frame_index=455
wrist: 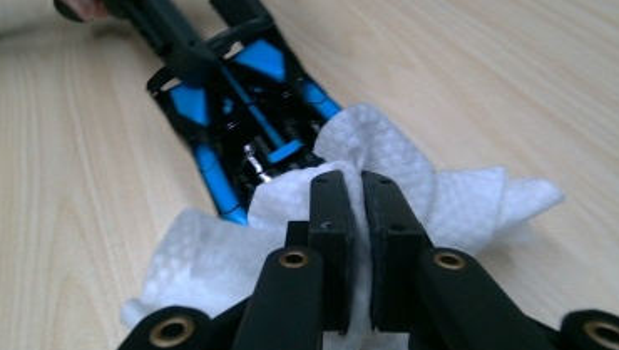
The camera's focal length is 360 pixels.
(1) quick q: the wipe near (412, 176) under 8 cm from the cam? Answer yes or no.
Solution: no
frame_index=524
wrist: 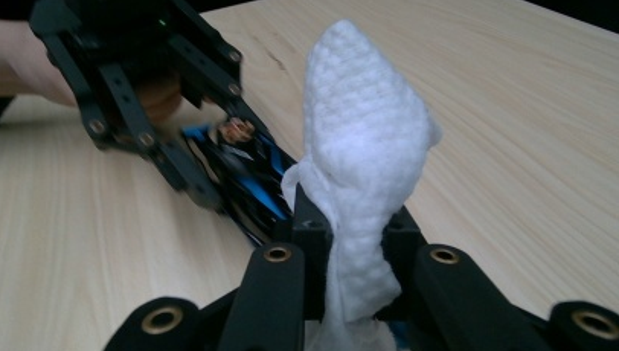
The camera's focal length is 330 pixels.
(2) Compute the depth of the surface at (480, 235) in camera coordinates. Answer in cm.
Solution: ~19.5 cm
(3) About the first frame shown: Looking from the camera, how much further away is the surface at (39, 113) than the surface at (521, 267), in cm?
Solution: ~8.7 cm
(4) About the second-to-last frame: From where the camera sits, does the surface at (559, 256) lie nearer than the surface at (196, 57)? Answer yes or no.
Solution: yes
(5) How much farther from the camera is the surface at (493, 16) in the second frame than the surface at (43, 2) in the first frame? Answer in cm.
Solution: 9.8 cm
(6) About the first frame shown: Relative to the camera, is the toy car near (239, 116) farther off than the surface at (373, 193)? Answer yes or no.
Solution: yes
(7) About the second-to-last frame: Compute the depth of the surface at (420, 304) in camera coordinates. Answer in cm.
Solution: ~7.2 cm
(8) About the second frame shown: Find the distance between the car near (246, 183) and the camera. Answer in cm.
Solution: ~15.8 cm
